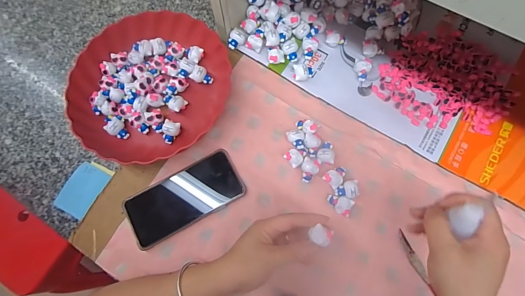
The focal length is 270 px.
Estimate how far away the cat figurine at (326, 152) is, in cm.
40.8
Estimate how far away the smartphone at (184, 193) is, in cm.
39.5
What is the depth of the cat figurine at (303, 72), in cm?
42.4
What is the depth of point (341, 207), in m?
0.38
